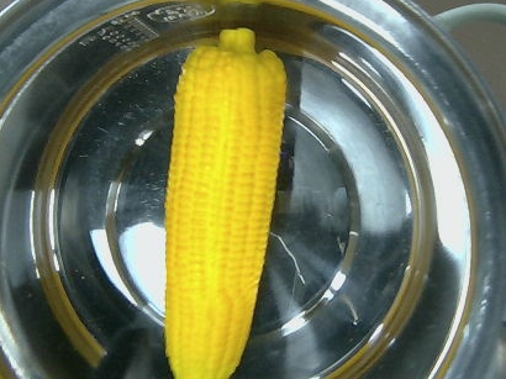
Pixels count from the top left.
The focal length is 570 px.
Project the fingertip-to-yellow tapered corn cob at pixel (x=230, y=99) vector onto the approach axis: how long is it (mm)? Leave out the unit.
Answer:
90
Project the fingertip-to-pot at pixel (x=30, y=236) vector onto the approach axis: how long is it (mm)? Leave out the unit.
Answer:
108
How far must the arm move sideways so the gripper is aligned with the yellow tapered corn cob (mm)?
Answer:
left 33
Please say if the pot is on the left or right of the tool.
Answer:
left
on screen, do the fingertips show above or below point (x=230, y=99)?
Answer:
below
